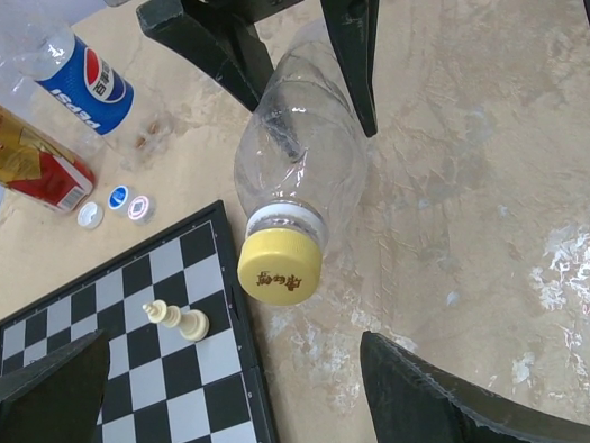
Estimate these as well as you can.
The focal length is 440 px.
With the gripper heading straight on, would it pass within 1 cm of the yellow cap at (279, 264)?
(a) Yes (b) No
b

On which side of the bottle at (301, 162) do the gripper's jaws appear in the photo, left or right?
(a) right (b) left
b

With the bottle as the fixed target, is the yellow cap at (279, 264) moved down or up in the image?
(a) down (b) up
b

